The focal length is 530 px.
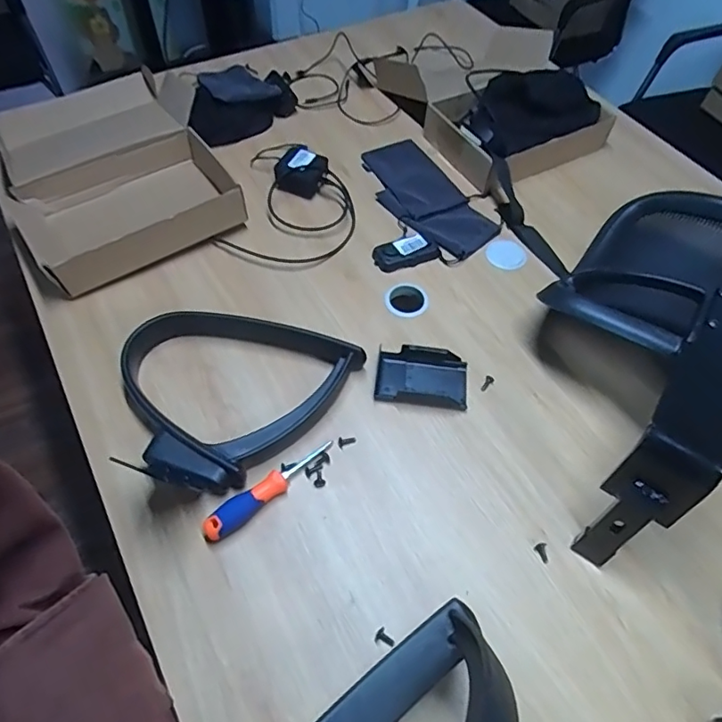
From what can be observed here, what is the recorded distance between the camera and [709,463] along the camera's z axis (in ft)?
1.644

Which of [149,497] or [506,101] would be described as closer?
[149,497]

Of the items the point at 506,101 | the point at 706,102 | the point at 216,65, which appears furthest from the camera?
the point at 706,102

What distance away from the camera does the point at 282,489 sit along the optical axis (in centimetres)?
65.3

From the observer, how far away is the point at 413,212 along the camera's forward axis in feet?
3.136

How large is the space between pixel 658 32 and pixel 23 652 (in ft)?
8.652

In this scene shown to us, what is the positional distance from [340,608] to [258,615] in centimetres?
8.9

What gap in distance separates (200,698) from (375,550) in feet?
0.763

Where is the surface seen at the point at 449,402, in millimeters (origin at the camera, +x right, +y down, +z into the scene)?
(123, 57, 731)

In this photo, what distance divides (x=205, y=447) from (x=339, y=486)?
0.567 ft

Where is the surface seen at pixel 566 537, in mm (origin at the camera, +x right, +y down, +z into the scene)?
(248, 213, 638)

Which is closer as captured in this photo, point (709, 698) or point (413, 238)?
point (709, 698)

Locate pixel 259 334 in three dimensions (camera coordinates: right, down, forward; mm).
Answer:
(-146, -38, 760)

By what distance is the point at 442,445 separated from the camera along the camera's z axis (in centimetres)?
70.1

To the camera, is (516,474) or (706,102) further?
(706,102)

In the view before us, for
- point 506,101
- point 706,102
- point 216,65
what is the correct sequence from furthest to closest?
point 706,102 → point 216,65 → point 506,101

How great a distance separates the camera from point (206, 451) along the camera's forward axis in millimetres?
644

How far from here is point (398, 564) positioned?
24.37 inches

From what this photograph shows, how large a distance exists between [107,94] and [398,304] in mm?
744

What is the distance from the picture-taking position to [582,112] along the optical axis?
1.010 m

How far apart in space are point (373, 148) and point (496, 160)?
25.5 centimetres

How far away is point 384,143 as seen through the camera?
1067 millimetres

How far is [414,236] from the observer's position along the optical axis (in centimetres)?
88.5
